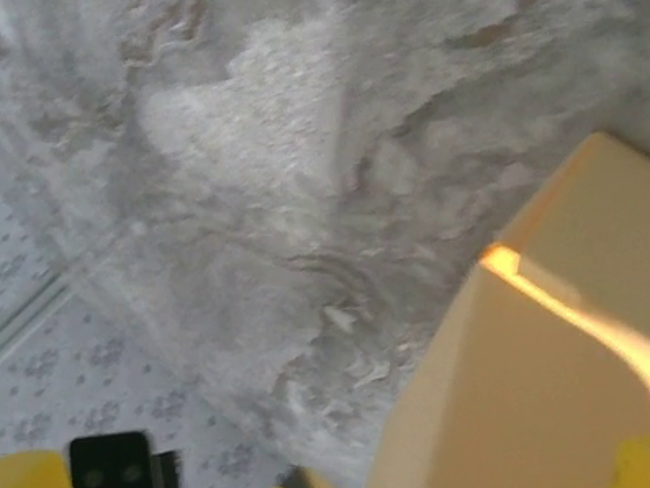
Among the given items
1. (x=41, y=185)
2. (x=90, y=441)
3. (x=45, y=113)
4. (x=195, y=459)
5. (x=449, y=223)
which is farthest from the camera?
(x=195, y=459)

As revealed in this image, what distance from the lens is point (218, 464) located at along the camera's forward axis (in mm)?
812

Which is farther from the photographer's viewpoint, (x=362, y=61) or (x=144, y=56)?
(x=144, y=56)

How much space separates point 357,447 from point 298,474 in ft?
0.793

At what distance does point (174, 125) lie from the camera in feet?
0.888

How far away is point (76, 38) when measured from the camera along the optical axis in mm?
270

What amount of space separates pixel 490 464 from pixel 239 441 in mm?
764

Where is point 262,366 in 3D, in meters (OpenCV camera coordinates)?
(-0.047, 0.091, 0.483)

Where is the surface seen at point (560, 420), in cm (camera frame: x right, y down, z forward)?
(4.1, 3.0, 11.0)

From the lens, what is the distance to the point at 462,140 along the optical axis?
0.542ft

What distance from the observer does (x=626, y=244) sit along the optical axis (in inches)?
4.56

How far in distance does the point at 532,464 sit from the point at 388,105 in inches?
4.03

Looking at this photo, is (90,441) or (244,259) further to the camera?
(244,259)

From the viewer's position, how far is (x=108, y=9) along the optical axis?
23.4 cm

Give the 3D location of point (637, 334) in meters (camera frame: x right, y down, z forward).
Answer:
(0.053, 0.015, 0.108)

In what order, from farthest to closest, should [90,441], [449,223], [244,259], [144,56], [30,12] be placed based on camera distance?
1. [244,259]
2. [90,441]
3. [30,12]
4. [144,56]
5. [449,223]

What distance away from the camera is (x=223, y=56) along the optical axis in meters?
0.208

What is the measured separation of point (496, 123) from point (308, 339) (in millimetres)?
235

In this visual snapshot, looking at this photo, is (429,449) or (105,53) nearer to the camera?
(429,449)

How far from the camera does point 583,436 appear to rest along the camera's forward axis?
0.109 meters

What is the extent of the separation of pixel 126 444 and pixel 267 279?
4.20 inches

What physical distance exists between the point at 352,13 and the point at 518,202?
0.214 ft

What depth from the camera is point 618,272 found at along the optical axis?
0.113 metres
